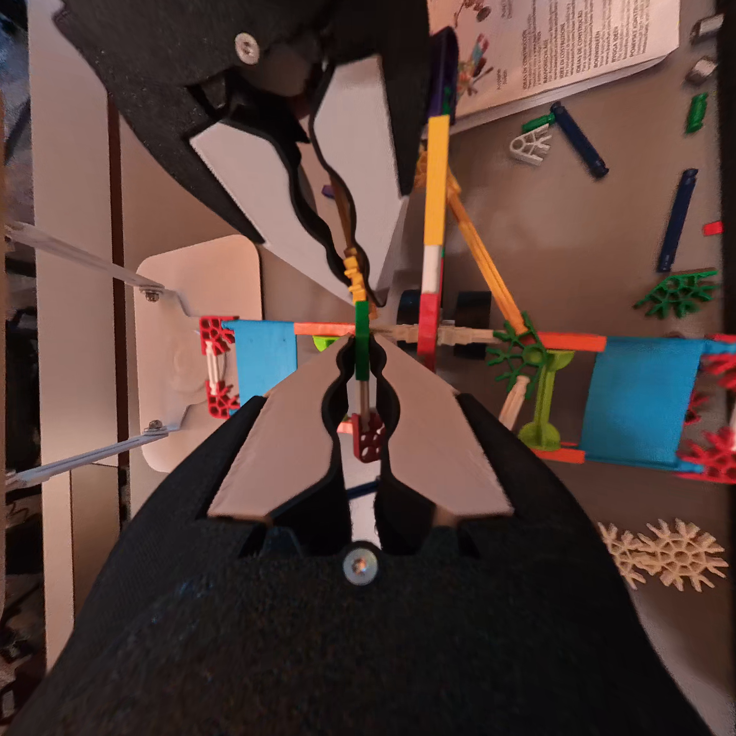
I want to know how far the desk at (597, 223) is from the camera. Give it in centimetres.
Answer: 18.9
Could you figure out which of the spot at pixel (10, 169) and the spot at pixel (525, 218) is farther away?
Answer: spot at pixel (10, 169)
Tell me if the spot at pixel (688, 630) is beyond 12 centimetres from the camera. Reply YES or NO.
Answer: YES
